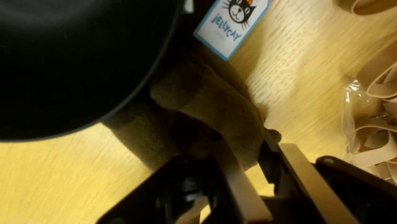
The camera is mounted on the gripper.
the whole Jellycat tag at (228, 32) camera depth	14 centimeters
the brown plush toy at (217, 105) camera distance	13 centimeters
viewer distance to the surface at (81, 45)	13 centimeters
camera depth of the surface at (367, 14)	13 centimeters
